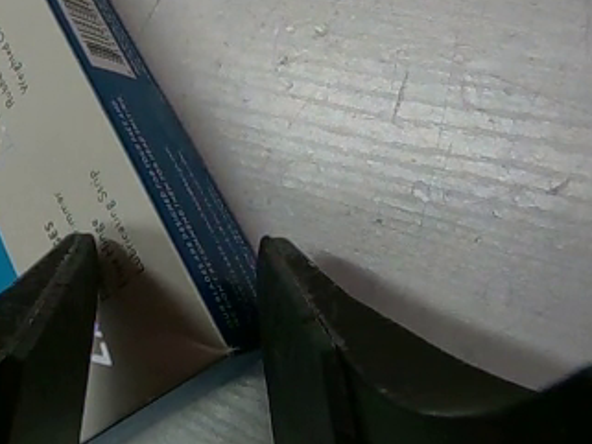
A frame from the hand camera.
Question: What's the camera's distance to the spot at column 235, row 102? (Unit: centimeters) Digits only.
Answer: 17.0

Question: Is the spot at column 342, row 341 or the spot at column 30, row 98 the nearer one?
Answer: spot at column 342, row 341

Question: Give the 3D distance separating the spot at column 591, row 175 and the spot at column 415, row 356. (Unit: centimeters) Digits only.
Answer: 7.3

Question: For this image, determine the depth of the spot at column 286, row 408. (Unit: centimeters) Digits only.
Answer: 10.9

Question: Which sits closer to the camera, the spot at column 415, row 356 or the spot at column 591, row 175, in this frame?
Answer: spot at column 415, row 356

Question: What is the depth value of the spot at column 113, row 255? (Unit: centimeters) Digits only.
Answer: 14.5

